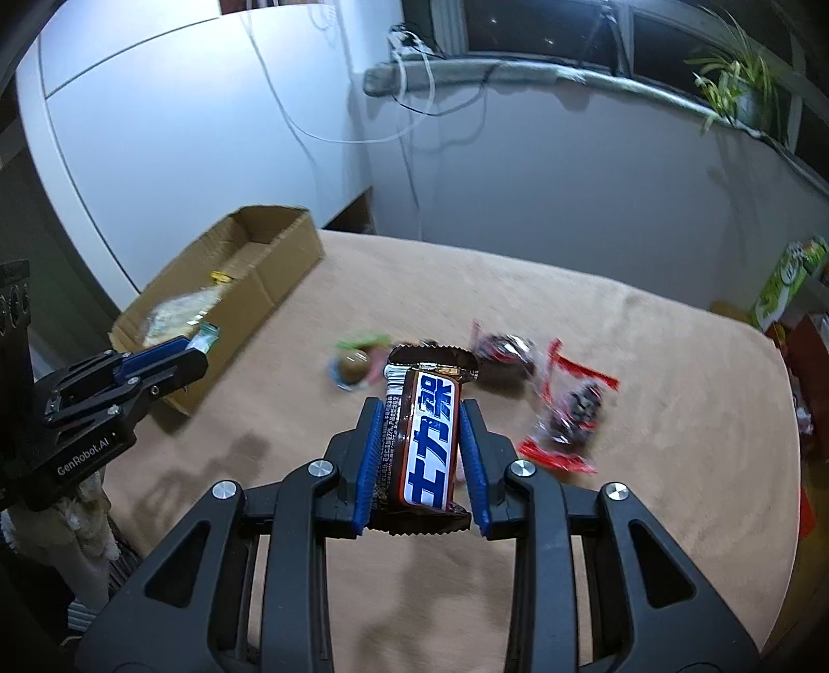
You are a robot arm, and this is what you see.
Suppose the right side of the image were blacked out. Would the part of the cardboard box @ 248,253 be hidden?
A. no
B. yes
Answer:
A.
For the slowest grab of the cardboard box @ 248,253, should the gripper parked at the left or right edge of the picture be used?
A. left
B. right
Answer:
B.
